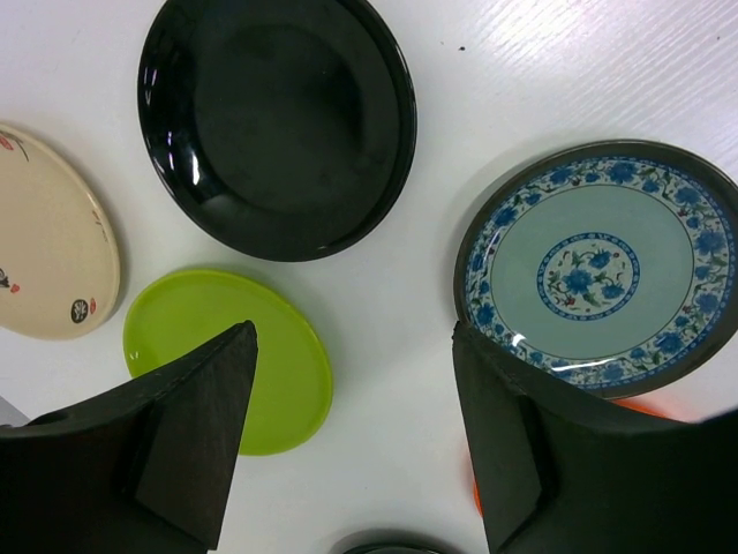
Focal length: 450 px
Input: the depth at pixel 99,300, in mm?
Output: 312
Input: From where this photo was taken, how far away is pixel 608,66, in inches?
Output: 8.3
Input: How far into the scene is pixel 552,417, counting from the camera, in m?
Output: 0.071
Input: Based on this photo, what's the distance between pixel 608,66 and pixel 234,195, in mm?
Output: 204
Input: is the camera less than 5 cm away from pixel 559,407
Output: no
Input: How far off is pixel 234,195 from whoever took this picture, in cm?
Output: 26.1
